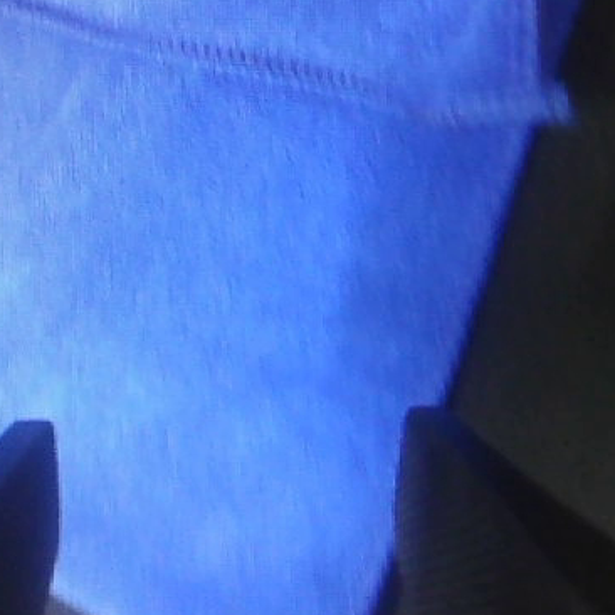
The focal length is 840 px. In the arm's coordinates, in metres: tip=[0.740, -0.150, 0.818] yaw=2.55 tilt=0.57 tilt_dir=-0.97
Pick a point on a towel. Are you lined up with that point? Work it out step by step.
Towel: at (101, 220)
Spot straight below the gripper: (381, 358)
Gap right in the image: about -0.074 m
Gap up in the image: about 0.025 m
Image right, in the arm's axes = (cos(yaw), sin(yaw)) = (cos(2.55), sin(2.55)) = (-0.830, 0.558)
Image up, in the arm's axes = (-sin(yaw), cos(yaw)) = (-0.558, -0.830)
Move = gap right * image right + gap up * image up = -0.074 * (-0.830, 0.558) + 0.025 * (-0.558, -0.830) = (0.047, -0.062) m
Goal = tip + move = (0.740, -0.150) + (0.047, -0.062) = (0.787, -0.212) m
Distance to move = sqrt(0.047^2 + (-0.062)^2) = 0.078 m
Lined up (within 0.02 m)? 0.078 >= 0.02, so no
